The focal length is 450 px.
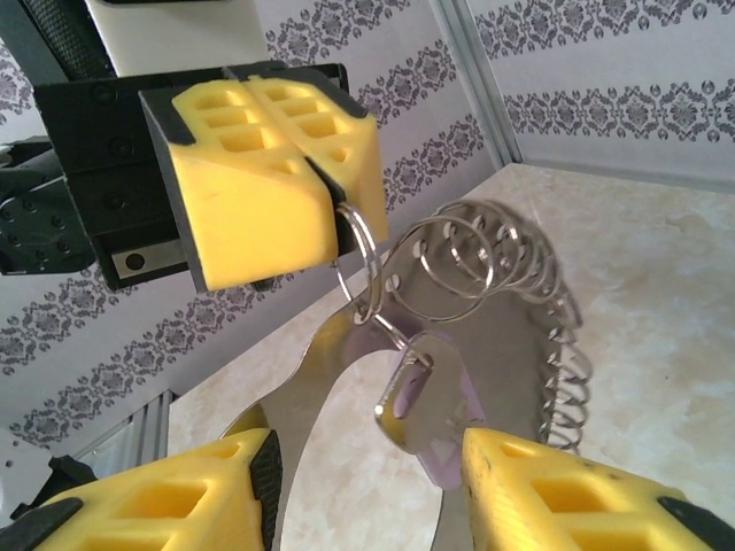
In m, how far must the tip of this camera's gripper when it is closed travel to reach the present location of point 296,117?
0.08

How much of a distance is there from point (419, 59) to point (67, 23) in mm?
646

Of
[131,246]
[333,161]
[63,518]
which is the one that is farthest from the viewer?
[131,246]

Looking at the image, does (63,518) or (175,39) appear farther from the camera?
(175,39)

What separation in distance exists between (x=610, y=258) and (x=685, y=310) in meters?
0.11

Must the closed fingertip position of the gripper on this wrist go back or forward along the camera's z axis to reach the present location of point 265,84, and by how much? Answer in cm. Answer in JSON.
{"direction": "forward", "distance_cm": 3.3}

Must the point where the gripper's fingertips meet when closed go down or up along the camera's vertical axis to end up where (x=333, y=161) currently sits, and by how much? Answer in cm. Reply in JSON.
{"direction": "up", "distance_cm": 6.1}

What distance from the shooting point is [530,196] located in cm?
67.3

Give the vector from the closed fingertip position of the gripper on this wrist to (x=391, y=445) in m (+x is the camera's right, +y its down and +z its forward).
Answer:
(0.022, 0.124, 0.340)

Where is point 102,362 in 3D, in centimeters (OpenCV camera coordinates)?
(-41.7, 12.9, 70.5)

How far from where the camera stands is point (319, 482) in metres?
0.44

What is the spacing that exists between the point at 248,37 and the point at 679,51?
1.675 ft

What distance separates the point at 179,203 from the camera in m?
0.10

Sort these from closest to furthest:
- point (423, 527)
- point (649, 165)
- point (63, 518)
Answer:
point (63, 518)
point (423, 527)
point (649, 165)

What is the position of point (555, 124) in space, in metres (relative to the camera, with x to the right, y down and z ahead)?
(0.291, -0.242, 0.696)

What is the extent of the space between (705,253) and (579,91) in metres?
0.30

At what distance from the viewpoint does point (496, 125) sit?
0.80 m

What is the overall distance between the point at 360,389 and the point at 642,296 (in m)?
0.31

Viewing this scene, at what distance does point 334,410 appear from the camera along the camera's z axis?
1.679ft

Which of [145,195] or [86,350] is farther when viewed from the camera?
[86,350]

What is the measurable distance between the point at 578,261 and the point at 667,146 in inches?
7.81

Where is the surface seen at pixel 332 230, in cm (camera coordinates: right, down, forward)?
(-0.7, -1.0, 9.1)

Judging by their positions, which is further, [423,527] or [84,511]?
[423,527]

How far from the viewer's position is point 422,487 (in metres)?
0.38

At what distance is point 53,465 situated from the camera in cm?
41.2

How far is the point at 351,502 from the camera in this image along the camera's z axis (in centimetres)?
40.3

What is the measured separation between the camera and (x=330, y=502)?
415 millimetres
